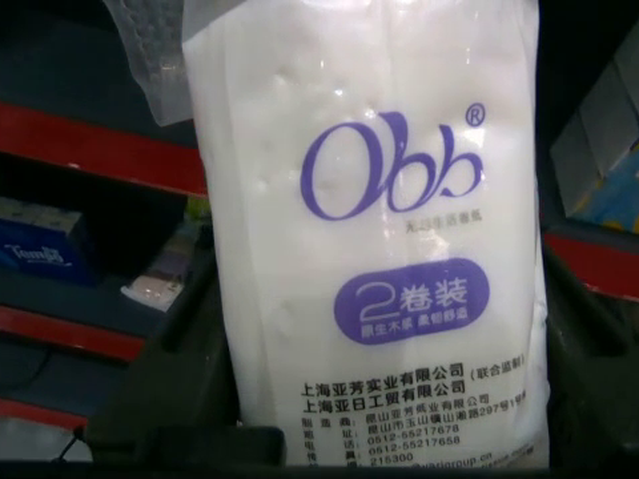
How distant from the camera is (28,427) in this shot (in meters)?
1.028

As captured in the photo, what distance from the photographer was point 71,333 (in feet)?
2.312

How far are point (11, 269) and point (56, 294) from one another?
8.9cm

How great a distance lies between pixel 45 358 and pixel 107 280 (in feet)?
1.367

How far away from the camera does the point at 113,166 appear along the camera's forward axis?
14.29 inches

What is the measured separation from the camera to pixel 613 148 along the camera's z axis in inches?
12.47

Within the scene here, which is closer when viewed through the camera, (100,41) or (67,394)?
(100,41)

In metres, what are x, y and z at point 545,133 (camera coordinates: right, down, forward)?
(0.233, -0.109, 0.428)

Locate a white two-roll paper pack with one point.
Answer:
(374, 228)

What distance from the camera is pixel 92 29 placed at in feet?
1.423

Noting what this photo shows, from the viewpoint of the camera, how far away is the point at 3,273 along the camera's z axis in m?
0.723

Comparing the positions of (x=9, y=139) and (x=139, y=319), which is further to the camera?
(x=139, y=319)

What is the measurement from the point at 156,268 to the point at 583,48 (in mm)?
671

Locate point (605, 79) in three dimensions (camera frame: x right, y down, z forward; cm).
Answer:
(24.4, -13.7, 35.0)

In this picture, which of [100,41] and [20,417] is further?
[20,417]

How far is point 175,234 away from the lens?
786mm

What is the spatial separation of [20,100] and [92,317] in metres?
0.428

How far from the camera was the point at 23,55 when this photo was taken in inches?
15.70
